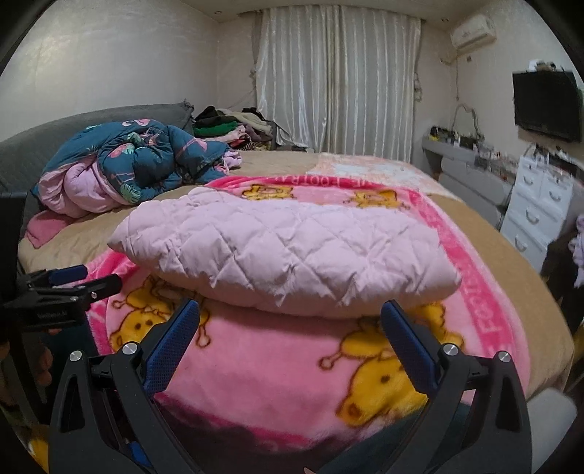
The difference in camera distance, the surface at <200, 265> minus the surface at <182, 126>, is -151.8cm.
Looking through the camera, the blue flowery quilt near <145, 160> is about 82.2cm away.
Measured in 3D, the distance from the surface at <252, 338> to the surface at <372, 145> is 289.8cm.
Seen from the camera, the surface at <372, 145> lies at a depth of 259.8cm.
